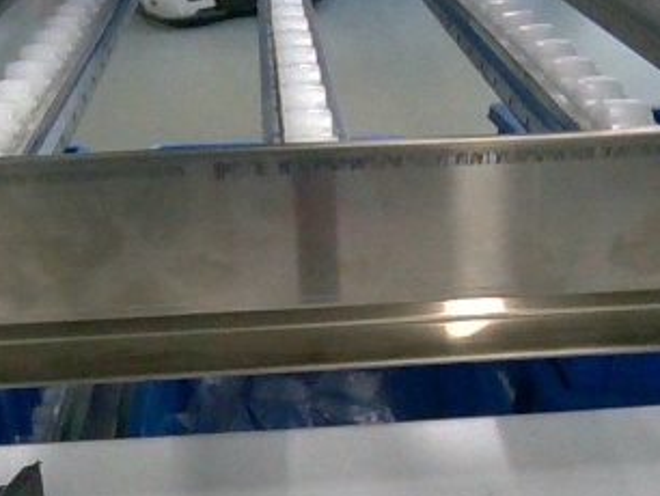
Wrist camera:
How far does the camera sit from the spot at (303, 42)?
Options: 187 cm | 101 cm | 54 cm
54 cm

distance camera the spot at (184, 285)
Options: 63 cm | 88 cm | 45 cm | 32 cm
32 cm

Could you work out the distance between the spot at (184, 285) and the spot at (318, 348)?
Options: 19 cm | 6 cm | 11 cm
6 cm

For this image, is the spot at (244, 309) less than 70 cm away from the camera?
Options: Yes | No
Yes

